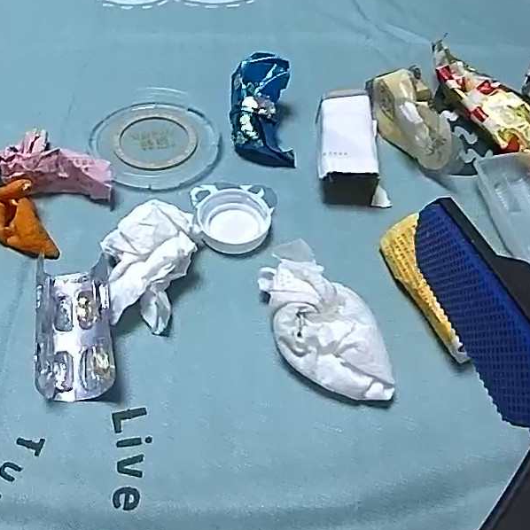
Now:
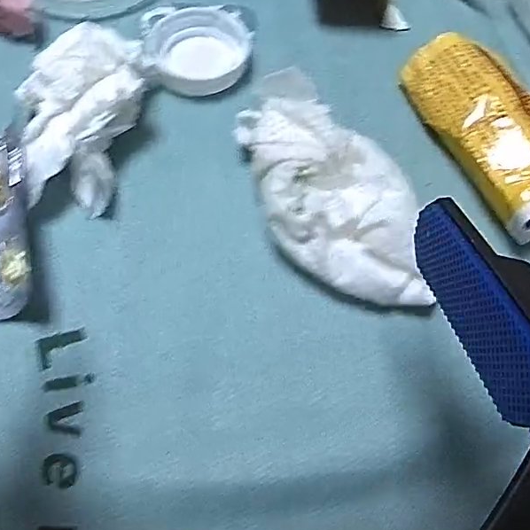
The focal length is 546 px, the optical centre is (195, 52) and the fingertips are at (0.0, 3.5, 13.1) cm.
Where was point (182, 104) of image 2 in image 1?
[219, 259]
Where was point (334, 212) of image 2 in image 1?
[322, 337]
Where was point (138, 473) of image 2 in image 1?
[180, 501]
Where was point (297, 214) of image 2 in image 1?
[297, 337]
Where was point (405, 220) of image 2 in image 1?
[369, 342]
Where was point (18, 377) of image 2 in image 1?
[97, 436]
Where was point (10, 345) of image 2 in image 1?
[92, 415]
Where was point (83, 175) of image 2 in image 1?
[150, 306]
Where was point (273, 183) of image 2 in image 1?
[282, 317]
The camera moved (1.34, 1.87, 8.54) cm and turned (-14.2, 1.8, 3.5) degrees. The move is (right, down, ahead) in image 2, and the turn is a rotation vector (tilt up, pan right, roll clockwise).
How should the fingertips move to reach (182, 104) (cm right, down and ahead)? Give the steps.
Match in image 1: (219, 259)
Lens distortion: too large to triangulate
Depth by eye ≈ 20.9 cm
Right of the camera = (x - centre x) · depth / focal length = (182 - 195) · 20.9 / 546 = -0.5 cm
Down from the camera = (y - centre y) · depth / focal length = (104 - 52) · 20.9 / 546 = 2.0 cm
Offset = (right, down, depth) - fingertips = (-0.5, 2.0, 20.9) - (0.0, 3.5, 13.1) = (-0.5, -1.5, 7.8) cm
Between the fingers? no
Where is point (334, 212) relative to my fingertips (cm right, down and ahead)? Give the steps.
Match in image 1: (322, 337)
Lens distortion: too large to triangulate
Depth by eye ≈ 15.3 cm
Right of the camera ≈ 4.1 cm
Down from the camera ≈ 4.7 cm
Offset = (right, down, depth) - fingertips = (4.1, 4.7, 15.3) - (0.0, 3.5, 13.1) = (4.1, 1.2, 2.2) cm
Between the fingers? no
